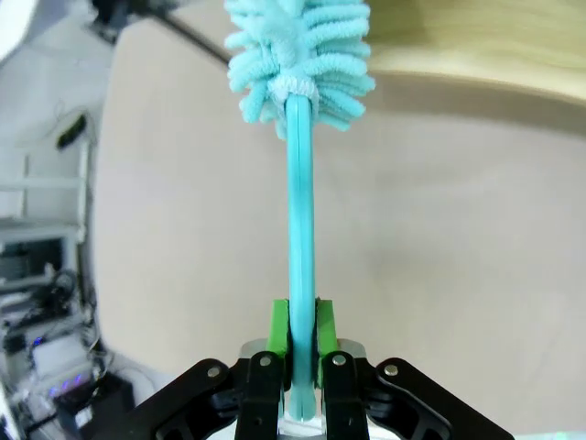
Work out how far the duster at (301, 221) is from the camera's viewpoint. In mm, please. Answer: About 123 millimetres from the camera.
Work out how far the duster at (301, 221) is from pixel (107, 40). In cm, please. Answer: Straight line: 198.2 centimetres.
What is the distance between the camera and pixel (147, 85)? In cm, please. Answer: I'd say 47.0 centimetres.
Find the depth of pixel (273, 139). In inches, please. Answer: 16.0 inches.
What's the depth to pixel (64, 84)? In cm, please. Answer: 183.0 centimetres.
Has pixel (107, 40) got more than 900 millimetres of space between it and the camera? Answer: yes
